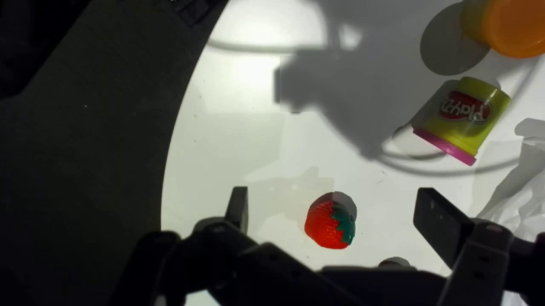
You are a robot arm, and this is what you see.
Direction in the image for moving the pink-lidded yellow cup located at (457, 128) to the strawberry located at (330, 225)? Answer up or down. down
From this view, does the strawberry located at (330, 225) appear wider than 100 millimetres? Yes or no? No
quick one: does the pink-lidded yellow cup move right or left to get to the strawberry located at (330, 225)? left
